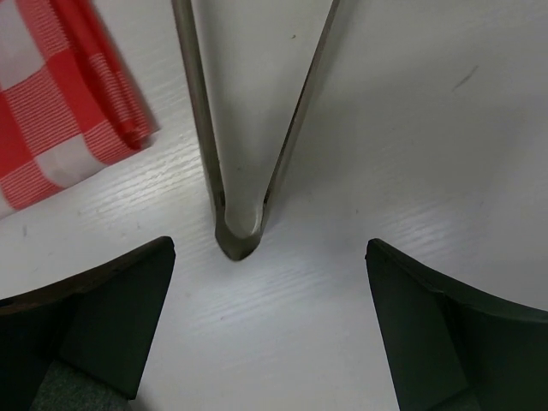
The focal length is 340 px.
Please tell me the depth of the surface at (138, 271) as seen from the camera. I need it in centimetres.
About 11.6 cm
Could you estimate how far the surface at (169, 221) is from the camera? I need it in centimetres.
About 17.6 cm
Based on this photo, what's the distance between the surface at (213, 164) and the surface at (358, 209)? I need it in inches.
About 2.9 in
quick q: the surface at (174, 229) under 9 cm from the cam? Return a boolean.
False
